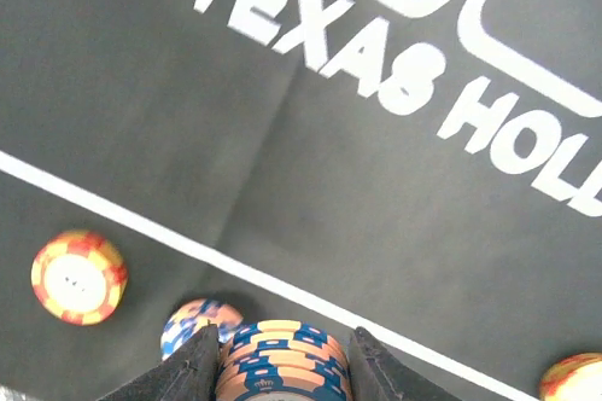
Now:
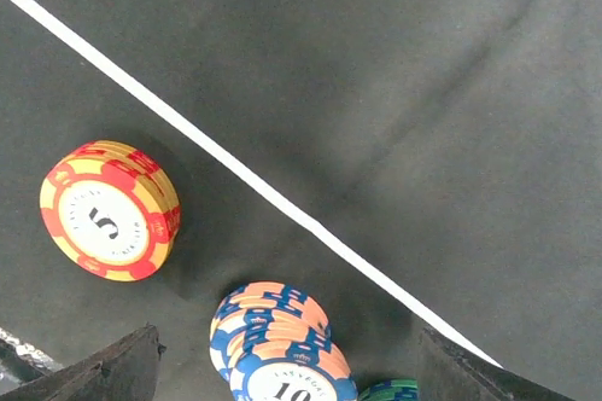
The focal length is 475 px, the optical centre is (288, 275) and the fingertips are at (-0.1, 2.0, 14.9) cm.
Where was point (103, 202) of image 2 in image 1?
[71, 270]
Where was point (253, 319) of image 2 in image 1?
[184, 326]
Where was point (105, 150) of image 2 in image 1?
[68, 235]
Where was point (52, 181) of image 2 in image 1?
[37, 265]
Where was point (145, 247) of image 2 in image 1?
[104, 294]
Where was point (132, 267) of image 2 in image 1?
[98, 310]
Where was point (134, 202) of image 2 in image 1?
[93, 264]
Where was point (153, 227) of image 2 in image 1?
[109, 279]
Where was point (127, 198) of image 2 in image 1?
[88, 262]
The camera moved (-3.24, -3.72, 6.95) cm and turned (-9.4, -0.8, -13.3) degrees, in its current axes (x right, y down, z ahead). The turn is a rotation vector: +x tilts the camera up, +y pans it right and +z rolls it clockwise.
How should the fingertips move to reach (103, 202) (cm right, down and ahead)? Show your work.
Match in image 1: (71, 270)
Lens distortion: small
Without the rotation = (71, 270) rotated by (9.4, 0.8, 13.3) degrees = (90, 142)
Parallax in y = 142 - 202 = -60 px
Pixels from centre = 142 - 275 = -133 px
Depth = (focal length · move down - pixels from centre · move ahead) / parallax = (475 · (-3.72) - (-133) · 6.95) / (-60) = (-1767 - (-924.35)) / (-60) = -842.65 / (-60) = 14.0 cm
Right of the camera = (x - centre x) · depth / focal length = (103 - 288) · 14.0 / 475 = -5.5 cm
Down from the camera = (y - centre y) · depth / focal length = (202 - 275) · 14.0 / 475 = -2.2 cm
Offset = (right, down, depth) - fingertips = (-5.5, -2.2, 14.0) - (-0.1, 2.0, 14.9) = (-5.4, -4.2, -0.9) cm
If I closed now, would that point be between the fingertips? no
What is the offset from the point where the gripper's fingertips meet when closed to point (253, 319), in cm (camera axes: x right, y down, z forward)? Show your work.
Match in image 1: (184, 326)
Lens distortion: small
Without the rotation = (184, 326) rotated by (9.4, 0.8, 13.3) degrees = (191, 224)
Parallax in y = 224 - 319 = -95 px
Pixels from centre = 224 - 275 = -51 px
Depth = (focal length · move down - pixels from centre · move ahead) / parallax = (475 · (-3.72) - (-51) · 6.95) / (-95) = (-1767 - (-354.45)) / (-95) = -1412.55 / (-95) = 14.9 cm
Right of the camera = (x - centre x) · depth / focal length = (253 - 288) · 14.9 / 475 = -1.1 cm
Down from the camera = (y - centre y) · depth / focal length = (319 - 275) · 14.9 / 475 = 1.4 cm
Offset = (right, down, depth) - fingertips = (-1.1, 1.4, 14.9) - (-0.1, 2.0, 14.9) = (-1.0, -0.6, 0.0) cm
If I closed now, would that point be between the fingertips? yes
